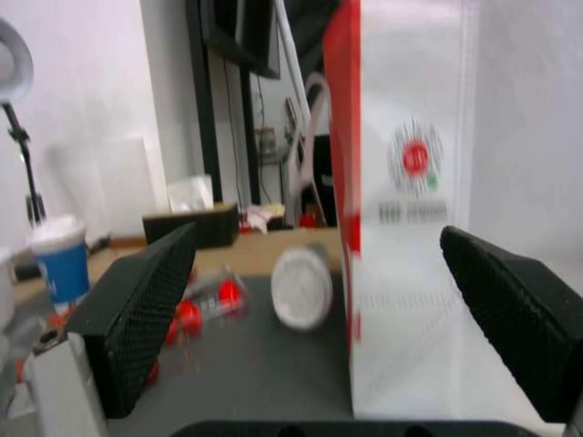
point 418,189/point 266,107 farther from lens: point 266,107
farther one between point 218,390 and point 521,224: point 218,390
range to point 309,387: 13 inches
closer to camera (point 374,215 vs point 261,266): point 374,215
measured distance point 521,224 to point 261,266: 19 inches
